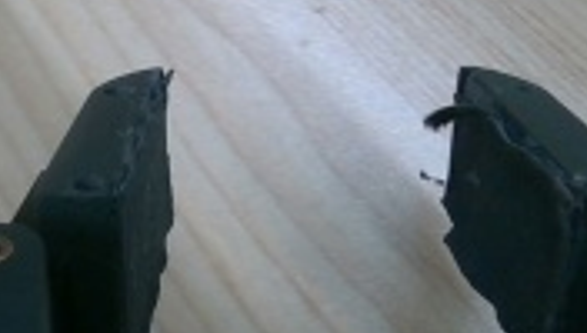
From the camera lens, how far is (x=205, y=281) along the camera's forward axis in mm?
133

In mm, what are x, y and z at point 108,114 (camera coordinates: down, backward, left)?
(-6, -85, 22)

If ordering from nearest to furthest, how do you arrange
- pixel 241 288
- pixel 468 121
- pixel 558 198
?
pixel 558 198 → pixel 468 121 → pixel 241 288

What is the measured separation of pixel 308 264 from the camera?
13.3cm

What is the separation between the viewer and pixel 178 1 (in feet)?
0.491

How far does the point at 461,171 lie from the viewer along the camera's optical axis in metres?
0.098

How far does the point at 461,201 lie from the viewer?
9.9 centimetres

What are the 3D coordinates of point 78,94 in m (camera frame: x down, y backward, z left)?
(-0.015, -0.146, 0.044)

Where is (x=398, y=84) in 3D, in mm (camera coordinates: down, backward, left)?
(-16, -141, -20)

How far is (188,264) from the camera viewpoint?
13.5 centimetres

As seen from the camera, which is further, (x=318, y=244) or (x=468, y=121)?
(x=318, y=244)

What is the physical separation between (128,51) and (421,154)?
0.206ft

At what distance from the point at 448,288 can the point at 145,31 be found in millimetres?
78

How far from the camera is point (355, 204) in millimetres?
135

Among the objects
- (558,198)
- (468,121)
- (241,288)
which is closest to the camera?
(558,198)

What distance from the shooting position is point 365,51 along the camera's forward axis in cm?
14.3

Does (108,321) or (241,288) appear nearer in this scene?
(108,321)

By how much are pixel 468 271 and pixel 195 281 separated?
0.178ft

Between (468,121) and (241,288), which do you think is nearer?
(468,121)

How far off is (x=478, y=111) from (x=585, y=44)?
6.1cm

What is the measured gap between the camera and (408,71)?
0.142 meters

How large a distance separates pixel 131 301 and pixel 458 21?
0.309 feet
